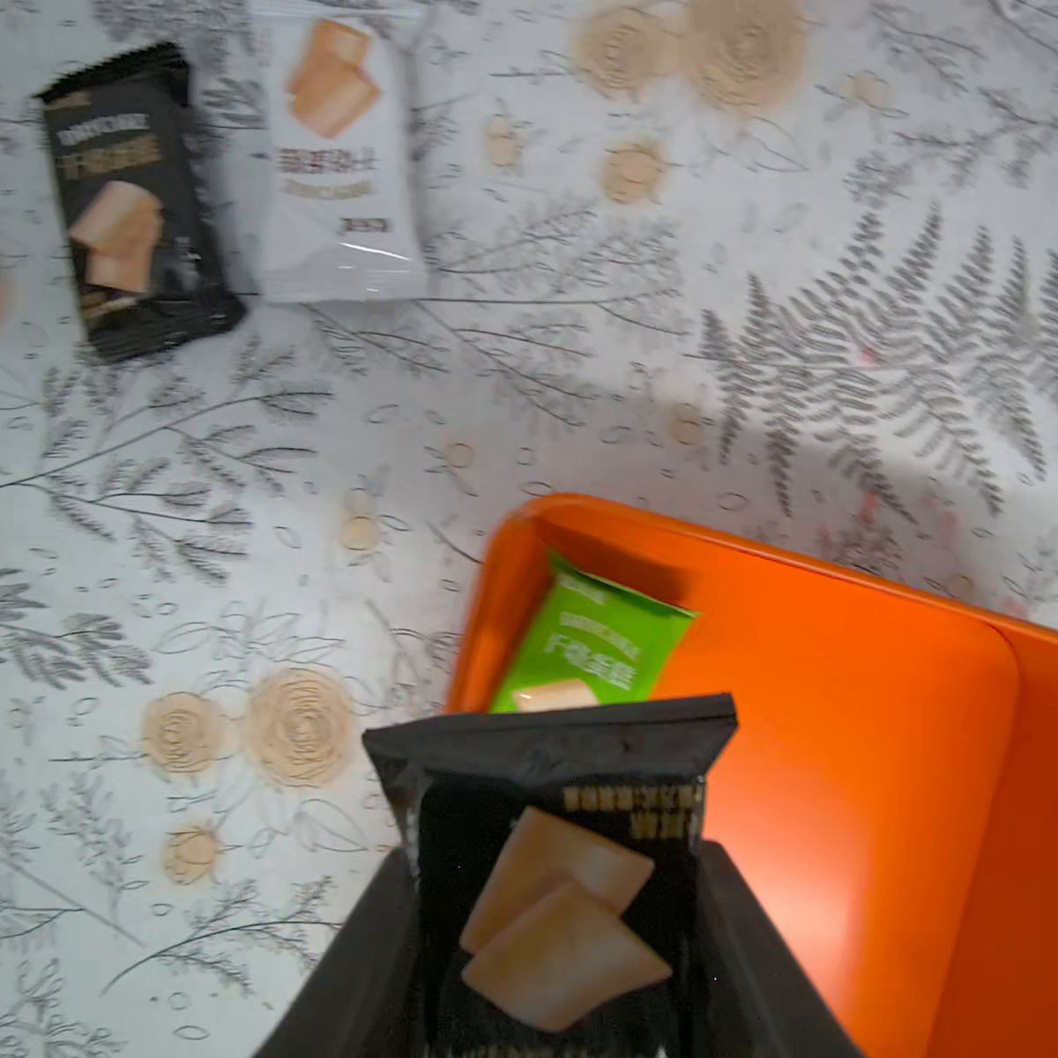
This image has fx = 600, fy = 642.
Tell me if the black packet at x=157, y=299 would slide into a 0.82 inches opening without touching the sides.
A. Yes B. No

B. No

